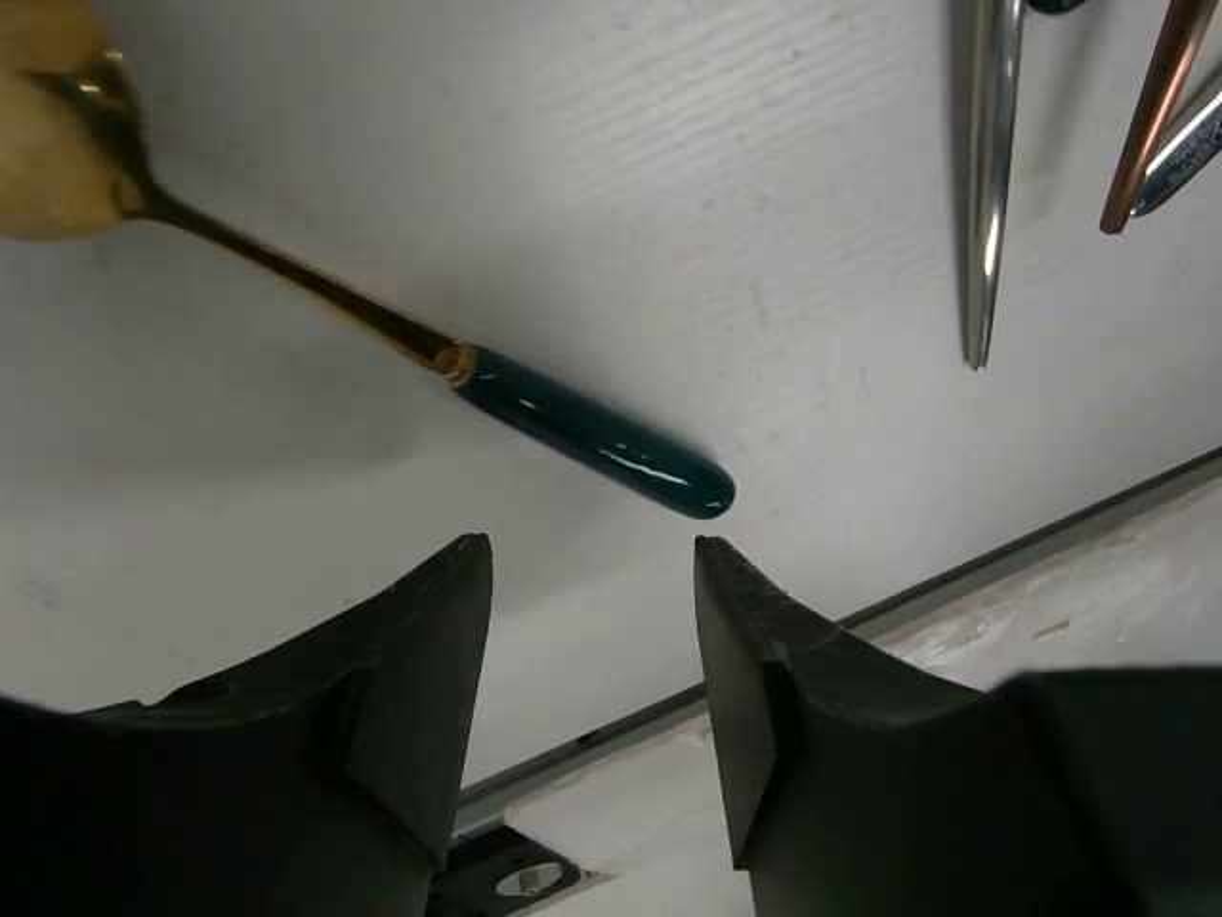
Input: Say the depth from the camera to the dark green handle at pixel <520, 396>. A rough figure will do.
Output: 15 cm
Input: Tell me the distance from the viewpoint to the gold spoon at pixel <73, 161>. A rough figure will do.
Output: 10 cm
